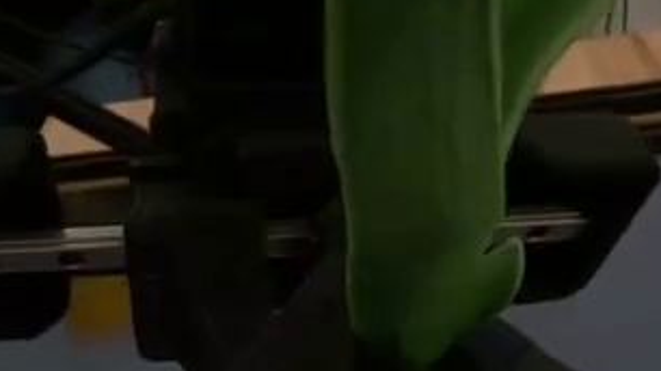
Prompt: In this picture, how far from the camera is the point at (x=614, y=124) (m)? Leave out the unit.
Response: 0.179

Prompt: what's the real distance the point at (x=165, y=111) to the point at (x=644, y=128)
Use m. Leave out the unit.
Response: 0.491

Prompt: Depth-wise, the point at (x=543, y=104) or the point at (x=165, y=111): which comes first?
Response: point at (x=165, y=111)

